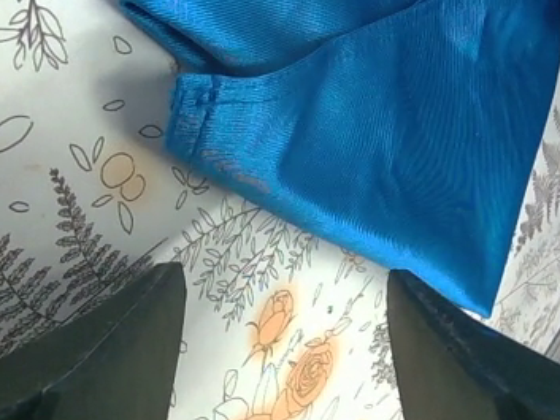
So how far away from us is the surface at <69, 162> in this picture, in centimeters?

13.1 cm

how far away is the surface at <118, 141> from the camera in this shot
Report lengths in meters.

0.139 m

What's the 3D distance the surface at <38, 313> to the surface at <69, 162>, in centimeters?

3.4 cm

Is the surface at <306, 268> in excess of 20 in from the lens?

No

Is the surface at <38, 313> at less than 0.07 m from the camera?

No

